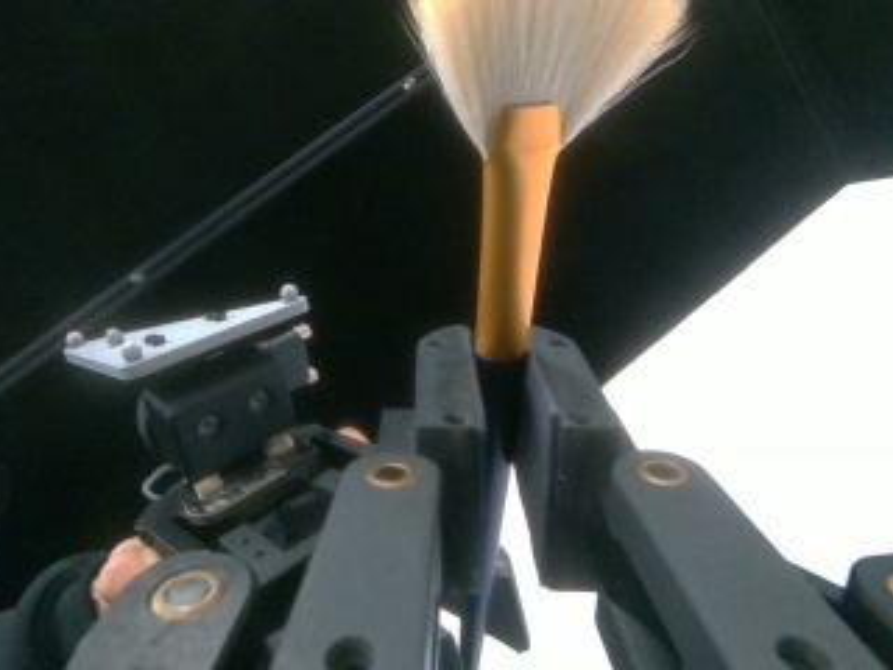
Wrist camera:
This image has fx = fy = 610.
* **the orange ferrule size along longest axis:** 4 centimeters
